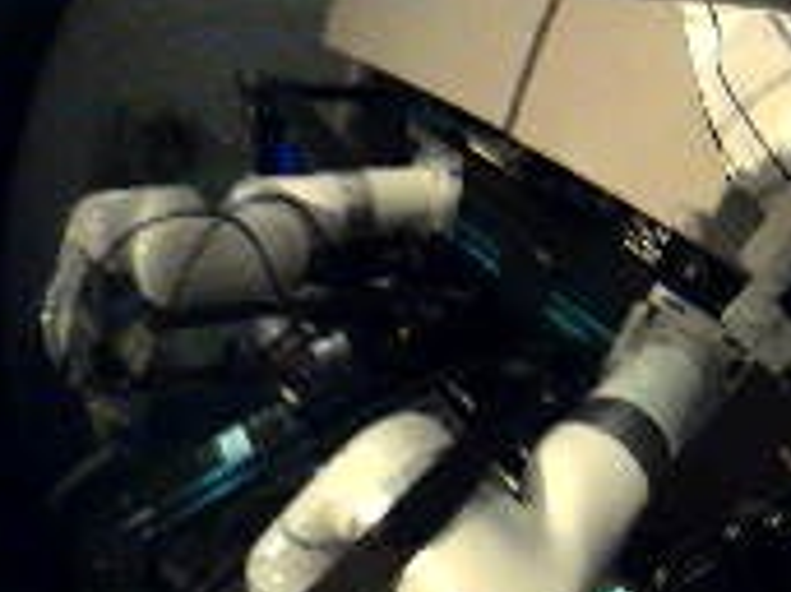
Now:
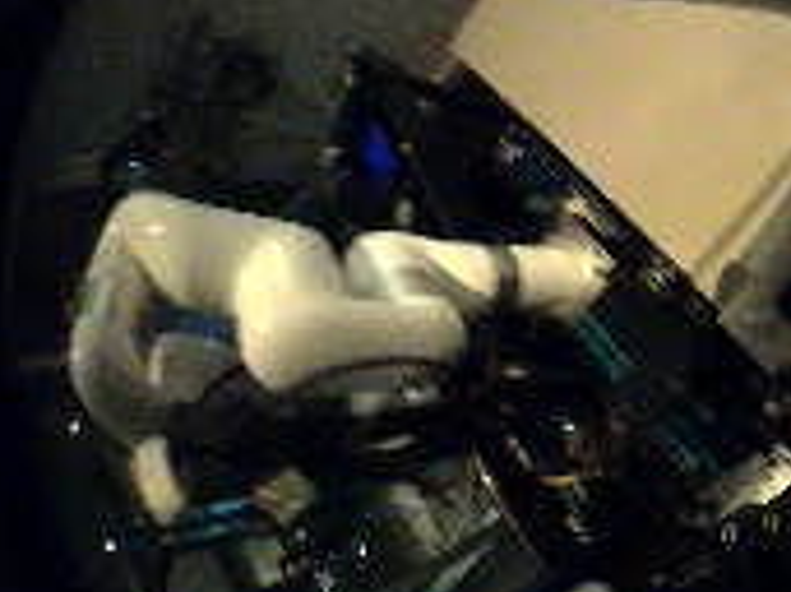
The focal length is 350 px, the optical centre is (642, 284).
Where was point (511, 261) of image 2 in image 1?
[363, 182]
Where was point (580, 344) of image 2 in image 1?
[460, 256]
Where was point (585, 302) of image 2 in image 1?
[450, 211]
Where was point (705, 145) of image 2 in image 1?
[495, 15]
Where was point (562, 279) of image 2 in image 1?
[416, 193]
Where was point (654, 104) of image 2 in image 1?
[456, 4]
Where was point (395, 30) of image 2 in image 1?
[291, 59]
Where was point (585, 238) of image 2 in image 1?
[447, 157]
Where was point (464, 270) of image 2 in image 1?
[319, 195]
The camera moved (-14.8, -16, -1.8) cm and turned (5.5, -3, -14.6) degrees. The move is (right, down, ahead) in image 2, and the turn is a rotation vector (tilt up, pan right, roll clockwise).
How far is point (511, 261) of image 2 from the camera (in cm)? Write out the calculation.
Same point in image 1: (363, 182)
Lens distortion: too large to triangulate
Estimated depth ~ 42.5 cm
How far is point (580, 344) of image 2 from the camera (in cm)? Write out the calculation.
Same point in image 1: (460, 256)
Lens distortion: too large to triangulate
Estimated depth ~ 55.9 cm
